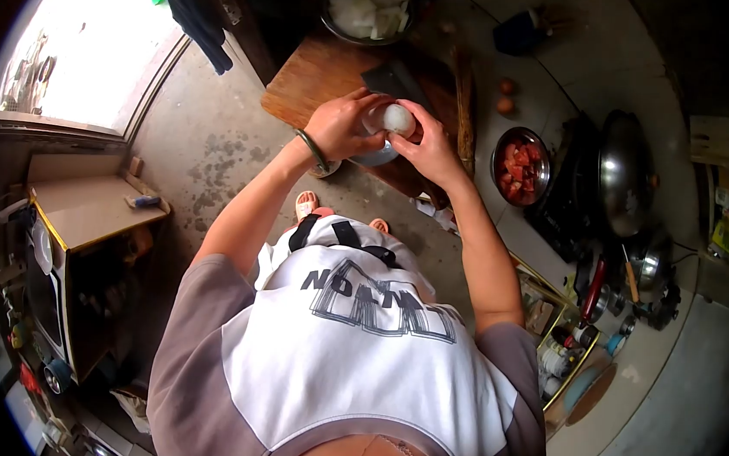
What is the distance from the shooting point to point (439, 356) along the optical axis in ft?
0.651

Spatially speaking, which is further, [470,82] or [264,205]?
[470,82]

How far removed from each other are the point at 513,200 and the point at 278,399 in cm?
63.1

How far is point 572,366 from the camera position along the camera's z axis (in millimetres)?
1163

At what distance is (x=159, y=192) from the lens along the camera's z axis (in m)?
1.199

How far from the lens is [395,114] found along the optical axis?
0.342m

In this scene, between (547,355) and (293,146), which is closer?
(293,146)

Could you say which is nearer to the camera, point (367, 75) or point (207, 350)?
point (207, 350)

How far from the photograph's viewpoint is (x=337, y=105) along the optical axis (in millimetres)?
313

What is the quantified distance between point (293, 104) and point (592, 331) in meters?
1.894

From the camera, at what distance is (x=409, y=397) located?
17.7cm

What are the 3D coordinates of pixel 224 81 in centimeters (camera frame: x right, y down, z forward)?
(-76.6, -79.1, 113.3)

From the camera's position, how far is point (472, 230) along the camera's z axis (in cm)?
34.0

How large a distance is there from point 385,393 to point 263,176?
27.0 centimetres

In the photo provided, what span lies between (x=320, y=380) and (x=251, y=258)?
213 millimetres

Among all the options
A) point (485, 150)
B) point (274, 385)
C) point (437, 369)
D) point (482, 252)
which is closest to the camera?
point (274, 385)

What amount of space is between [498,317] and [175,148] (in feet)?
5.339

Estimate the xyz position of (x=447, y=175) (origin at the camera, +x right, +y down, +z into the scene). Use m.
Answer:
(0.106, -0.068, 0.328)

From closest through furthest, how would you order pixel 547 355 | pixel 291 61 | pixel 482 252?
pixel 482 252 < pixel 291 61 < pixel 547 355

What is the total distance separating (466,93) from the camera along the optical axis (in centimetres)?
47.5

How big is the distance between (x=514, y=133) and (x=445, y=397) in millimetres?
577

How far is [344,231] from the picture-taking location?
18.01 inches

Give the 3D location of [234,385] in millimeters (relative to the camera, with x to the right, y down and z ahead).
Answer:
(-102, 120, 159)
